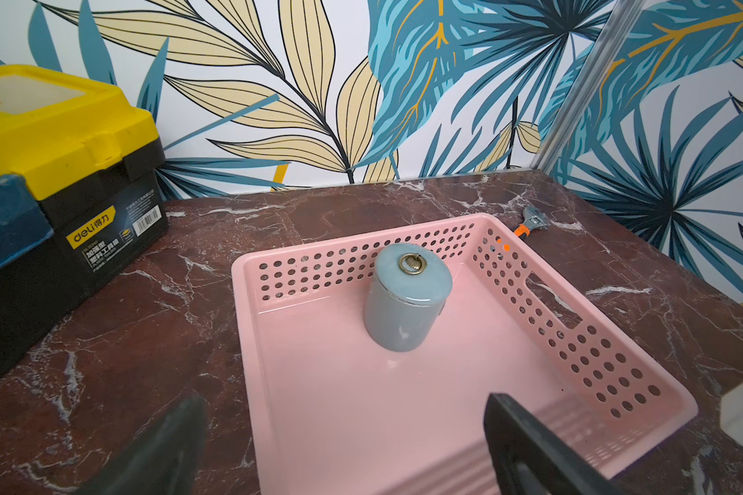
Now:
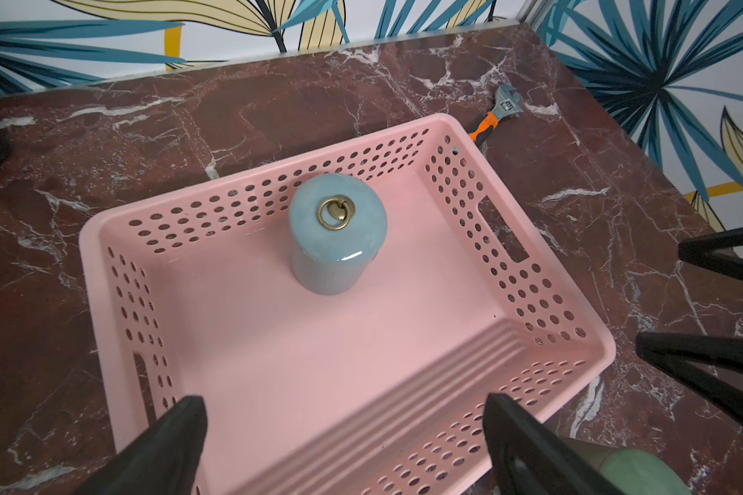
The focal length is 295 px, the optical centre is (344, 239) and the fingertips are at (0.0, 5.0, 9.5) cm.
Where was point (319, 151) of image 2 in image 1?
[392, 230]
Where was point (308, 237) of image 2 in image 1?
[392, 279]
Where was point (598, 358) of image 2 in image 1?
[677, 411]
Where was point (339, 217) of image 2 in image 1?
[415, 267]
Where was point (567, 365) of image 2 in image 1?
[651, 424]
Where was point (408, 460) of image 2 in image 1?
out of view
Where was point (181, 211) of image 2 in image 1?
[294, 262]
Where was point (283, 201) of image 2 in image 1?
[361, 269]
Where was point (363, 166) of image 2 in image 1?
[424, 248]
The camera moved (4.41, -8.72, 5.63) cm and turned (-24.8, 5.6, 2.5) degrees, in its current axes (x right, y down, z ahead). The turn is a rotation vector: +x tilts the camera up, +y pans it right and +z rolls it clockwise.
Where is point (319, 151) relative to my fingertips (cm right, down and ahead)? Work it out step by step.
Same point in image 1: (392, 230)
Lens distortion: small, but non-square pixels can throw off triangulation
Depth ≈ 26.4 cm
Right of the camera ≈ -2.2 cm
Down from the camera ≈ -7.4 cm
Offset = (right, down, depth) − fingertips = (-2.2, -7.4, 26.4) − (0.0, 5.0, 9.5) = (-2.2, -12.4, 16.9) cm
Between the fingers? no
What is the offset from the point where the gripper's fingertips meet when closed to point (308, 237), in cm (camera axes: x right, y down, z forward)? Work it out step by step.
Same point in image 1: (392, 279)
Lens distortion: small
Without the rotation = (392, 279) rotated by (24.8, -5.6, -2.5) degrees = (362, 147)
Shift in y = 147 − 237 = -90 px
Pixels from centre = 147 − 239 = -92 px
Depth = (focal length × move down − pixels from centre × move ahead) / shift = (295 × (-8.72) − (-92) × 5.63) / (-90) = (-2572.4 − (-517.96)) / (-90) = -2054.44 / (-90) = 22.8 cm
Right of the camera = (x − centre x) × depth / focal length = (308 − 344) × 22.8 / 295 = -2.8 cm
Down from the camera = (y − centre y) × depth / focal length = (237 − 239) × 22.8 / 295 = -0.2 cm
Offset = (right, down, depth) − fingertips = (-2.8, -0.2, 22.8) − (0.0, 5.0, 9.5) = (-2.8, -5.2, 13.3) cm
Between the fingers? no
